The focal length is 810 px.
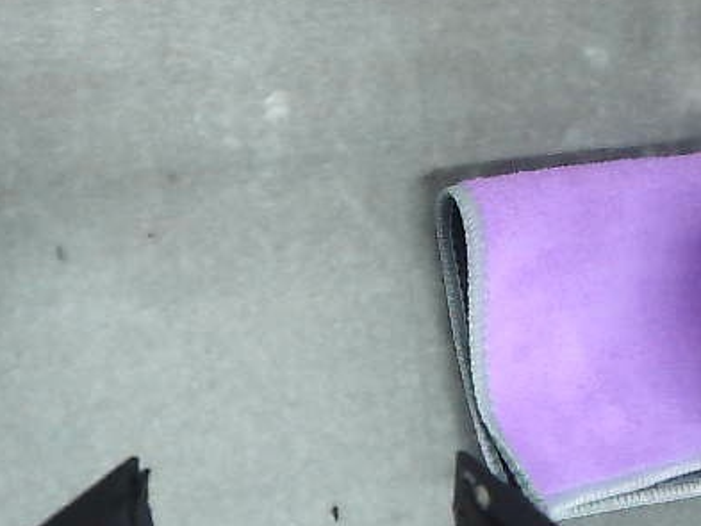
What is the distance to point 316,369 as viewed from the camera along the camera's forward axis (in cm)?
27.6

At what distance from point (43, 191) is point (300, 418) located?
112 millimetres

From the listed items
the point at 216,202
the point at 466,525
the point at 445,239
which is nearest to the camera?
the point at 466,525

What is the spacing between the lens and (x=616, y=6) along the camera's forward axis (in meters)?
0.323

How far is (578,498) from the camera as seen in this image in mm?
291

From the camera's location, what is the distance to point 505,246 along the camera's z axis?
10.84 inches

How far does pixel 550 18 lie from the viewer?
31.4cm

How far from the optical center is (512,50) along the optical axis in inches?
12.11

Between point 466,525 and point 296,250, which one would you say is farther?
point 296,250

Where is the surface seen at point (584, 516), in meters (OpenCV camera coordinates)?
(0.085, 0.093, 0.300)

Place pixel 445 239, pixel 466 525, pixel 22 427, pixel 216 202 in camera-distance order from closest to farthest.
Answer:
pixel 466 525 → pixel 22 427 → pixel 216 202 → pixel 445 239

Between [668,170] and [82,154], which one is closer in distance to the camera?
[82,154]

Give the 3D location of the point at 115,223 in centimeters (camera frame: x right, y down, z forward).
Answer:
(-7.6, -1.3, 25.8)

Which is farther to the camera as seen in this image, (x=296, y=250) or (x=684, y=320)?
(x=684, y=320)

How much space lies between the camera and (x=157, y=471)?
257mm

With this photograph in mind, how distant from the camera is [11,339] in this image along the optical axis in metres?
0.246

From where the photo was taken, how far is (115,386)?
0.255 metres

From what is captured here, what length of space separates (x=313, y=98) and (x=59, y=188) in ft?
0.297

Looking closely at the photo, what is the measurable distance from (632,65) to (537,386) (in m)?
0.131

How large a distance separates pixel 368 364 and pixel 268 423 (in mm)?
40

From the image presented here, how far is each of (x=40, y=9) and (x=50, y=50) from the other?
1.3 cm

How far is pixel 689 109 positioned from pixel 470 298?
0.129 meters

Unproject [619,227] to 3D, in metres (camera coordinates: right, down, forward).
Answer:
(0.095, -0.012, 0.294)
